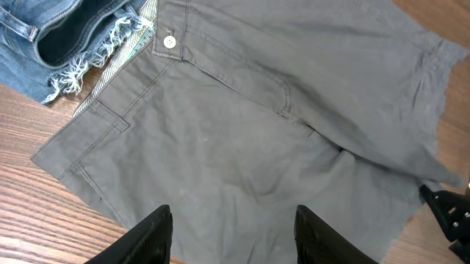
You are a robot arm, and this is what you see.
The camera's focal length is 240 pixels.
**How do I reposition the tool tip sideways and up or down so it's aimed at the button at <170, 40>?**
Left: 0.085 metres / up: 0.044 metres.

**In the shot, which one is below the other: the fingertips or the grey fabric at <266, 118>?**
The fingertips.

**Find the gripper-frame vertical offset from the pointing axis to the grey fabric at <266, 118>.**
Down: 0.060 metres.

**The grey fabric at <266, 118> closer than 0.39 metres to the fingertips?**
Yep.

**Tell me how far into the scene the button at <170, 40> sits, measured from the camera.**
0.309 metres.

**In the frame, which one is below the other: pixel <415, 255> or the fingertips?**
Pixel <415, 255>.

